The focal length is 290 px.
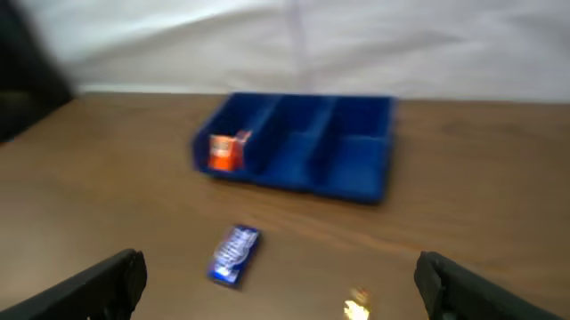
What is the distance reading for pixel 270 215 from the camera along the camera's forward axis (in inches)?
16.74

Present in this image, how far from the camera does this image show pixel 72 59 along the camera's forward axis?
86.9cm

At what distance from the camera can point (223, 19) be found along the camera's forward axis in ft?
1.925

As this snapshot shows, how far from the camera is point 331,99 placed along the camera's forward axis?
47.1 cm

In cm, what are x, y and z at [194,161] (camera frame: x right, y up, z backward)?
(-14.6, 0.3, -48.0)

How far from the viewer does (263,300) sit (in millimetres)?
337

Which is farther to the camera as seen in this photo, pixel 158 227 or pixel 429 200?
pixel 158 227

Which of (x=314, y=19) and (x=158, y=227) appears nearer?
(x=158, y=227)

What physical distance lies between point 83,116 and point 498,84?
3.195 ft

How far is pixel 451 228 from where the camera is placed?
35.7 centimetres

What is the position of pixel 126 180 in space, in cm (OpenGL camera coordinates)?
(-30.0, -3.3, -55.6)

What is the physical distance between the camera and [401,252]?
1.138 ft

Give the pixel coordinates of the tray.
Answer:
[374,152]

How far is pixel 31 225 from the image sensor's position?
514 mm

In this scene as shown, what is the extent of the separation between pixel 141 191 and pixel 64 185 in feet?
0.638

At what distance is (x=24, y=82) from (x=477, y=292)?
45.13 inches

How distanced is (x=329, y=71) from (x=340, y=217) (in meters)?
0.314

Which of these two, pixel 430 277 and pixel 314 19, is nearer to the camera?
pixel 430 277
